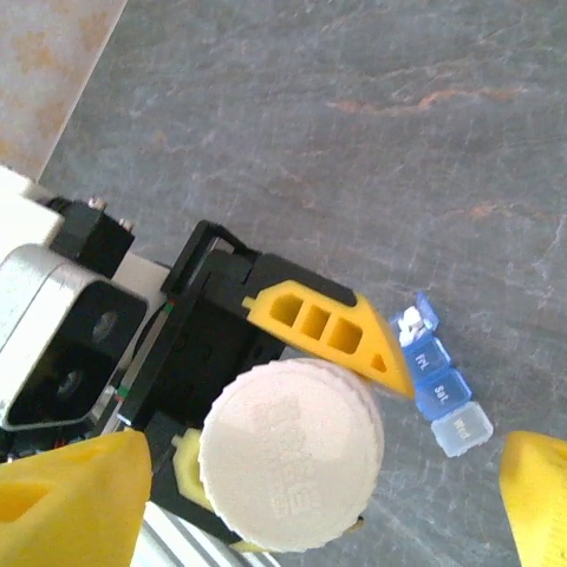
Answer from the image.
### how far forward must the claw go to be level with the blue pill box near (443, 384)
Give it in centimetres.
21.3

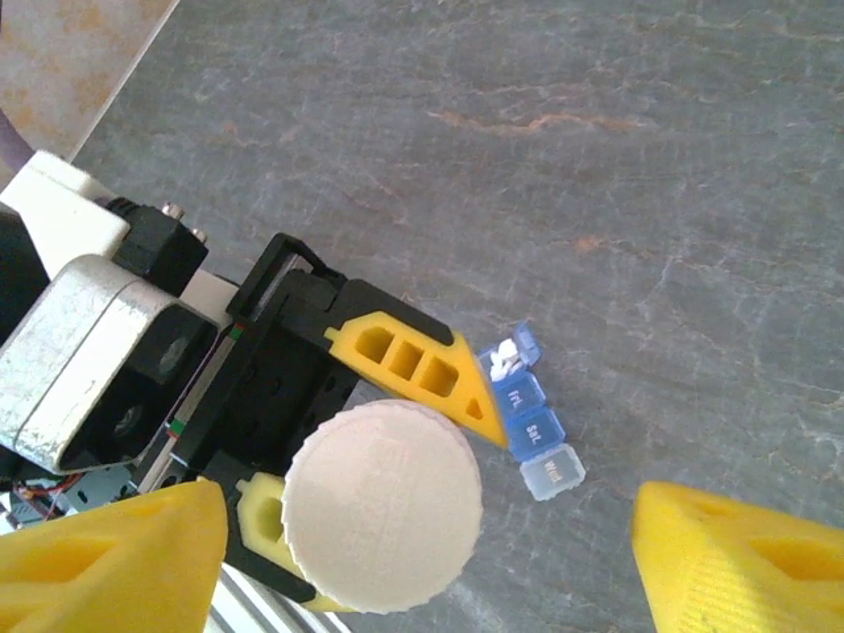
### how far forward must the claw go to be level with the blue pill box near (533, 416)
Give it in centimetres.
23.2

